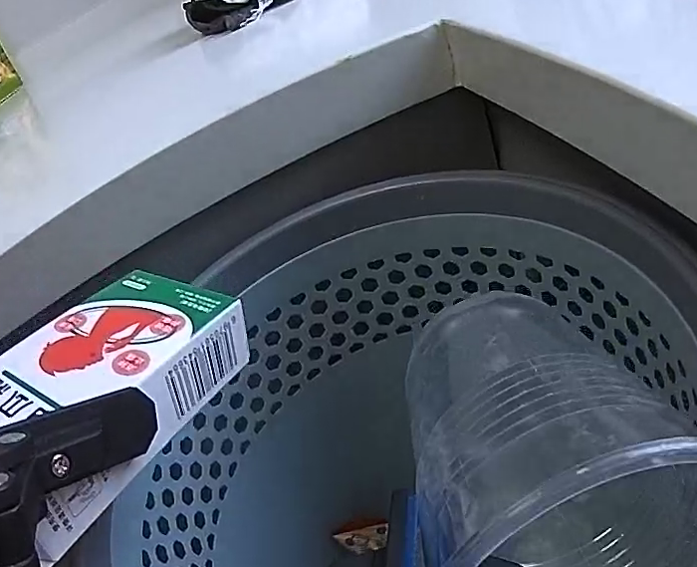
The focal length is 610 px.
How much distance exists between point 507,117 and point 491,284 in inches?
3.48

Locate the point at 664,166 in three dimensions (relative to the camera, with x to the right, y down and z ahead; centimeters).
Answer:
(9.7, -4.0, 17.2)

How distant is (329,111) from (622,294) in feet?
0.503

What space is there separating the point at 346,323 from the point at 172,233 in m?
0.106

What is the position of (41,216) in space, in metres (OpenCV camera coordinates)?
(-0.143, -0.035, 0.260)

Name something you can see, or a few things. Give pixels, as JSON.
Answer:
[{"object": "clear plastic cup", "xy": [578, 479]}]

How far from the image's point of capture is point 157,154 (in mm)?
257

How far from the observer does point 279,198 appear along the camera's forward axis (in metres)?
0.297

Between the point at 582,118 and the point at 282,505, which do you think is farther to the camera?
the point at 282,505

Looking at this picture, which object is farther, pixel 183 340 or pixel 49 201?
pixel 49 201

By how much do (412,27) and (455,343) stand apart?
7.16 inches

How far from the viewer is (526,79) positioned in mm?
228

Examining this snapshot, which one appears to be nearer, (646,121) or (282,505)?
(646,121)

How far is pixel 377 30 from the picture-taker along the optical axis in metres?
0.285

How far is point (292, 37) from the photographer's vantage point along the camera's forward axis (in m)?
0.325

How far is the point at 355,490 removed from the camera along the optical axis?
14.97 inches

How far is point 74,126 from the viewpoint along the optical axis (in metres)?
0.365

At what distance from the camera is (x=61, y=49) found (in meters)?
0.699
